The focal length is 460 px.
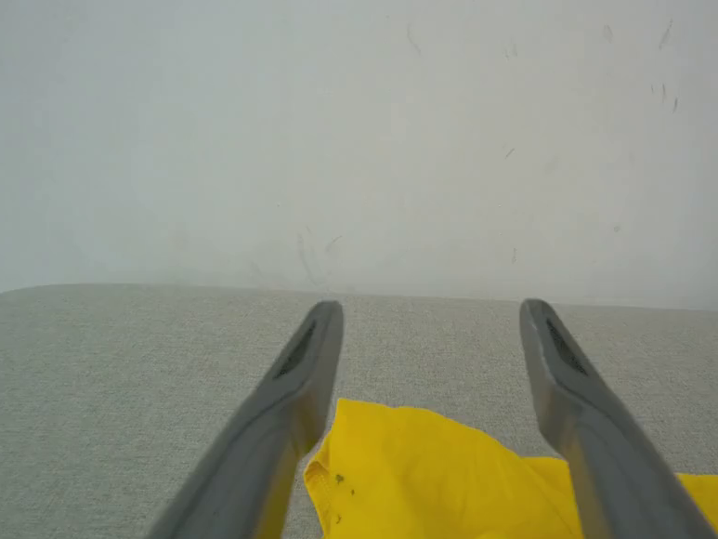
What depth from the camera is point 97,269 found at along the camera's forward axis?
0.639 m

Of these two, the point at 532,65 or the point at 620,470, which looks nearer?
the point at 620,470

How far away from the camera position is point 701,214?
20.08 inches

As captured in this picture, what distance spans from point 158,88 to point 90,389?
1.088ft

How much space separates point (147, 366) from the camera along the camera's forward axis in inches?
13.91

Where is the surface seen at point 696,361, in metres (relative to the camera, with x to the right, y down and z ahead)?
(0.276, 0.077, 0.337)

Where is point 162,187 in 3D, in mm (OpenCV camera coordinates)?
(-224, -96, 577)

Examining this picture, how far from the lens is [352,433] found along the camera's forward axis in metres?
0.229

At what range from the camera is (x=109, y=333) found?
399 mm

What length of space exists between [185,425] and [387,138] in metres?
0.350

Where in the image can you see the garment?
(412, 491)

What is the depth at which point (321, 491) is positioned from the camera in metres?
0.238

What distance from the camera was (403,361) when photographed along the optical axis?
0.344 meters

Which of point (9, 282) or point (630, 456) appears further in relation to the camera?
point (9, 282)

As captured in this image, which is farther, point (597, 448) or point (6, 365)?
point (6, 365)

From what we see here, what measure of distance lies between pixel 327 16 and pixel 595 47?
283 mm

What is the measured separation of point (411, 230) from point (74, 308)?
13.32 inches

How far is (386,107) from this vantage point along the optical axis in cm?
50.0
